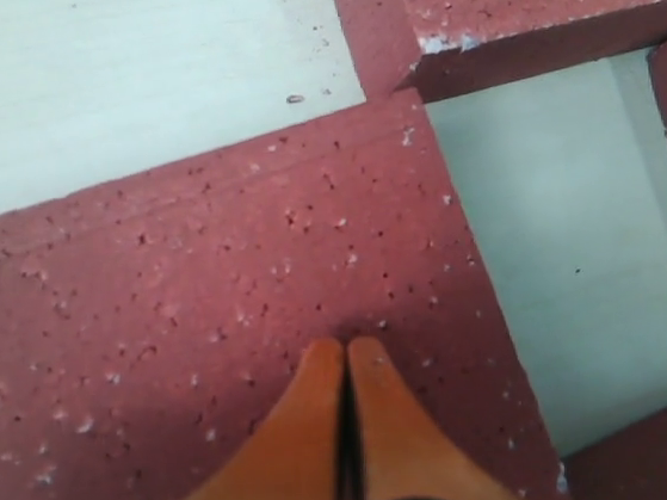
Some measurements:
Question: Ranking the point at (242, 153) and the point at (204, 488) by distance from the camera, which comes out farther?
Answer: point at (242, 153)

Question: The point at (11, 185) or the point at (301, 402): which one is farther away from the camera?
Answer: point at (11, 185)

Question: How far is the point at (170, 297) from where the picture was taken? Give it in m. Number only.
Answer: 0.125

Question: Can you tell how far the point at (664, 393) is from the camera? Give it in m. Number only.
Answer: 0.208

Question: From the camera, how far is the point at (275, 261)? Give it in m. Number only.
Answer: 0.131

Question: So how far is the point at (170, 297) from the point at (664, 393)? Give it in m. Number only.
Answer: 0.176

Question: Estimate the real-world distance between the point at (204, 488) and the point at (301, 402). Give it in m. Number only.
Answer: 0.023

